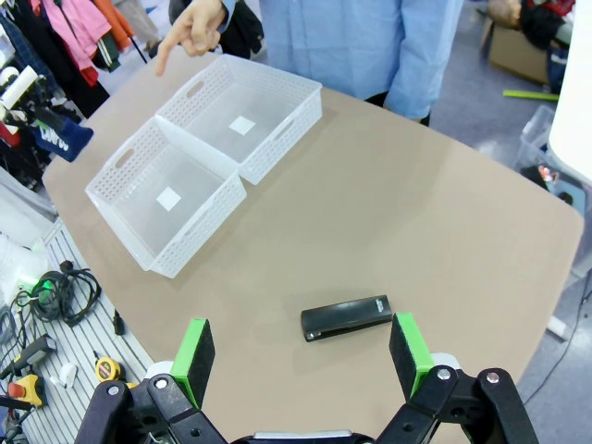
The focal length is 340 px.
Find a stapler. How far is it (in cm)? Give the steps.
Position in the image: (347, 318)
Endpoints: (302, 327), (389, 306)
Size in the image = √((389 − 302)² + (327 − 306)²) = 89 px
True size ≈ 11.3 cm
Depth = focal length × true size / size in the image = 340 × 11.3 / 89 = 43.2 cm
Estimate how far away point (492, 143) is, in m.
1.56
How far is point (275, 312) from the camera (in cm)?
47.0
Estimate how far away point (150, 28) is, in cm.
211.4
